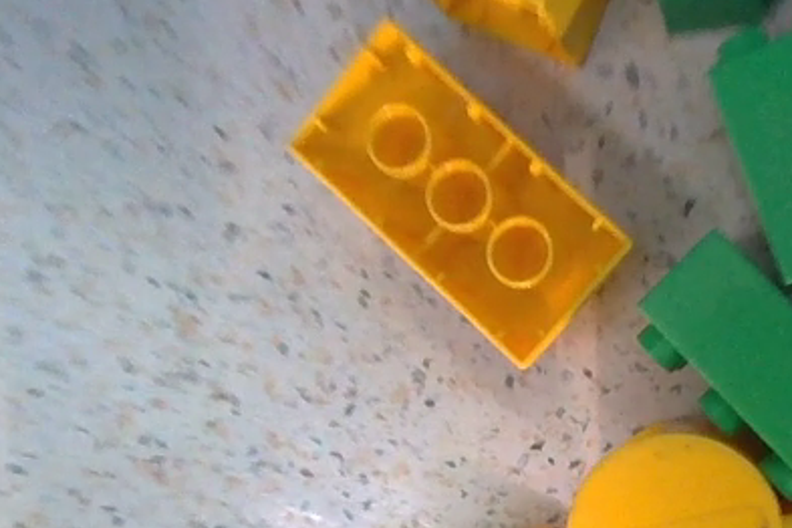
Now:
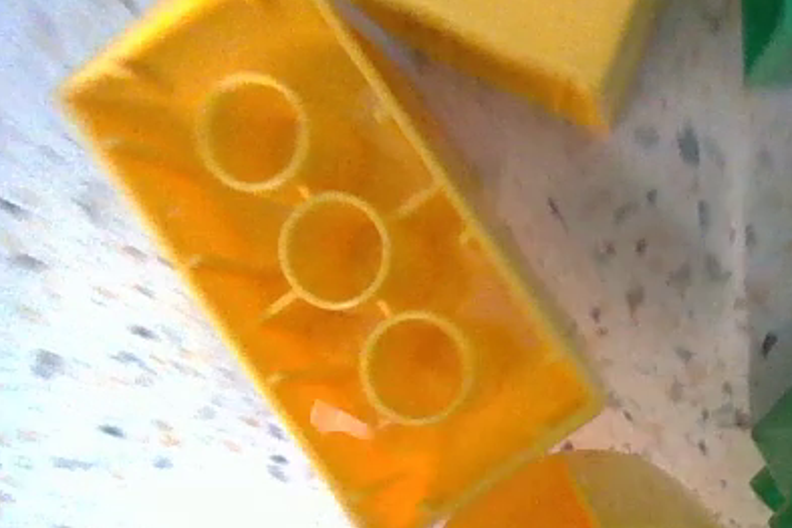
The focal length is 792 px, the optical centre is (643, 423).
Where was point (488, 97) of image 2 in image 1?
[505, 51]
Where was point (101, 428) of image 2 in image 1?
[258, 272]
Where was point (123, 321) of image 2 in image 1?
[277, 201]
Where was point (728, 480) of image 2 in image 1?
hidden
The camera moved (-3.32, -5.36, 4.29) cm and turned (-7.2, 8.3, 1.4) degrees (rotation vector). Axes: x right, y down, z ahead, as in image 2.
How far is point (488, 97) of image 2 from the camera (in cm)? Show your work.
In image 1: (505, 51)
Lens distortion: small
With the camera's turn undone = (505, 51) rotated by (7.2, -8.3, -1.4) degrees = (356, -92)
Disparity in y = -92 - 97 = -189 px
Pixels from centre = -92 - 423 = -515 px
Depth = (focal length * move down - pixels from centre * move ahead) / disparity = (792 * (-5.36) - (-515) * 4.29) / (-189) = (-4245.12 - (-2209.35)) / (-189) = -2035.77 / (-189) = 10.8 cm
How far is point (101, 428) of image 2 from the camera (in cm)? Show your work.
In image 1: (258, 272)
Lens distortion: small
With the camera's turn undone = (258, 272) rotated by (7.2, -8.3, -1.4) degrees = (82, 159)
Disparity in y = 159 - 428 = -269 px
Pixels from centre = 159 - 423 = -264 px
Depth = (focal length * move down - pixels from centre * move ahead) / disparity = (792 * (-5.36) - (-264) * 4.29) / (-269) = (-4245.12 - (-1132.56)) / (-269) = -3112.56 / (-269) = 11.6 cm
